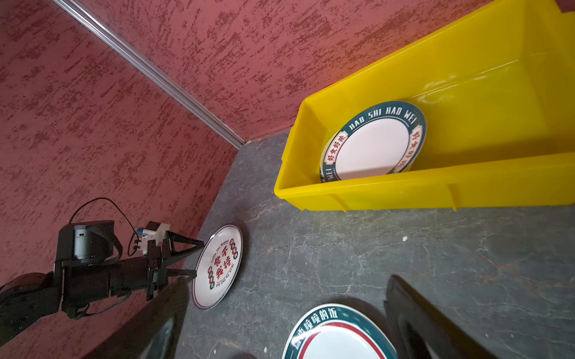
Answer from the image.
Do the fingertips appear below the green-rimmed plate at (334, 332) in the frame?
nope
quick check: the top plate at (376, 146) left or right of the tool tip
right
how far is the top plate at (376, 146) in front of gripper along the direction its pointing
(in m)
0.269 m
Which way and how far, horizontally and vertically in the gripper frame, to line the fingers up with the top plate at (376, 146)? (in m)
right 0.156 m; down 0.024 m
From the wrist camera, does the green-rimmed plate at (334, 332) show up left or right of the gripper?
right
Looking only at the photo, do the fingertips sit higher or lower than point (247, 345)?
higher
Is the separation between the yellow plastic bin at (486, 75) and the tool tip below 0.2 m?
nope
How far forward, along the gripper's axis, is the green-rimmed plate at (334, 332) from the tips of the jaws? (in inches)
3.8 in
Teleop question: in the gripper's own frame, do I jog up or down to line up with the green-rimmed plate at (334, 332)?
down
